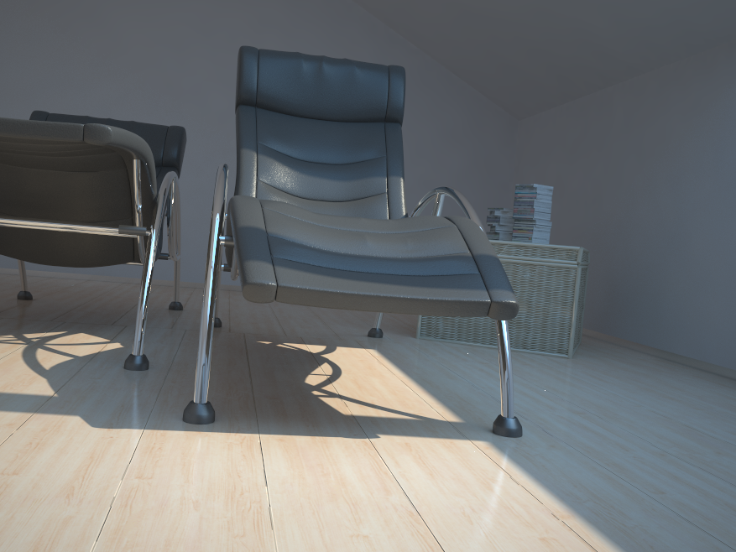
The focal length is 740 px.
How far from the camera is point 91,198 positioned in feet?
8.42

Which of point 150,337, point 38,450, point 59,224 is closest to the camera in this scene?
point 38,450

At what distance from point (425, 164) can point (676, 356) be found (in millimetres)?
2685

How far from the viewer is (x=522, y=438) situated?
72.6 inches

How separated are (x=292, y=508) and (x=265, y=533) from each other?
11 cm

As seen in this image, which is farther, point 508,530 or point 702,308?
point 702,308

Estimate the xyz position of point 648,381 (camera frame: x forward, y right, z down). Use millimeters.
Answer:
(2947, 1103, 415)

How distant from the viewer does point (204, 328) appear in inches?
70.2

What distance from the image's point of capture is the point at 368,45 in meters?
5.62

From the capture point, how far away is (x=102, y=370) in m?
2.21

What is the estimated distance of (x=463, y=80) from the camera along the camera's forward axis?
18.9ft

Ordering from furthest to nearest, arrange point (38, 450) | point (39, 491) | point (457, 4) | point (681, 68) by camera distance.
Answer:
1. point (457, 4)
2. point (681, 68)
3. point (38, 450)
4. point (39, 491)

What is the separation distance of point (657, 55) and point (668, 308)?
131 cm

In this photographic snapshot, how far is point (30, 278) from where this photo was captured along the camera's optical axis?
5104 mm

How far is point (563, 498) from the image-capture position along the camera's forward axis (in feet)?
4.62

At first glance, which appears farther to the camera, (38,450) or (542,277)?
(542,277)

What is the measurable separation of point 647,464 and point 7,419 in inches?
56.1

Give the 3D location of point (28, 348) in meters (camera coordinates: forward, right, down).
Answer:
(2.45, -1.13, 0.24)

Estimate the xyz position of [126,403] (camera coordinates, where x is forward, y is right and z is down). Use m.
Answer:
(1.84, -0.60, 0.31)

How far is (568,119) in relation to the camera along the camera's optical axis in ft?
16.4

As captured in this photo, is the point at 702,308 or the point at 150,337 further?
the point at 702,308

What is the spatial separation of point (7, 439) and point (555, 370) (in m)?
2.14

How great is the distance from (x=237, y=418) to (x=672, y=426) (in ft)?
4.06
